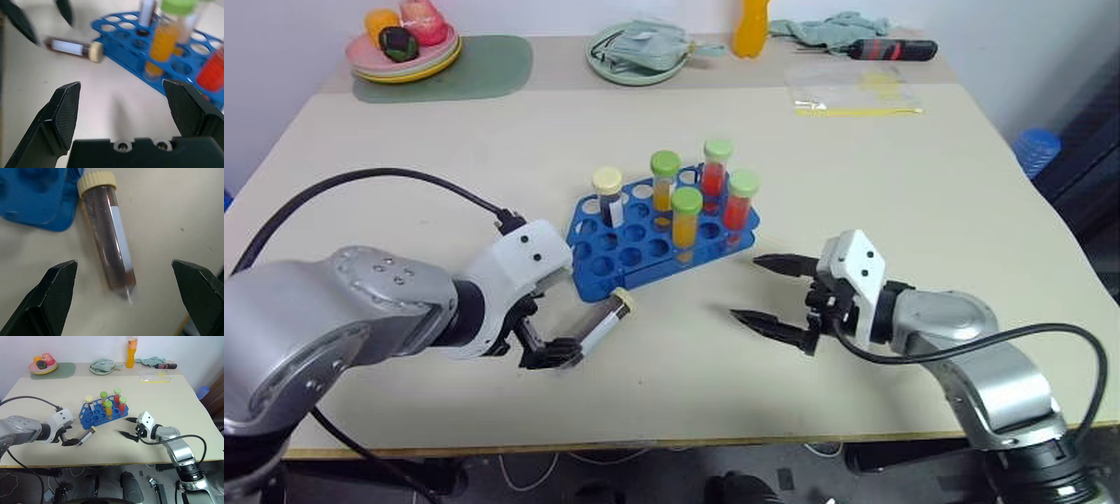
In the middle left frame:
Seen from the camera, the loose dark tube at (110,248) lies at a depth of 127 mm.
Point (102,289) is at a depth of 149 mm.
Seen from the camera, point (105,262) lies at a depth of 131 mm.
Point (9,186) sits 104 mm from the camera.
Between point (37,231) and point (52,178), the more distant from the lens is point (37,231).
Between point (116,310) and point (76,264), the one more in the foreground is point (76,264).
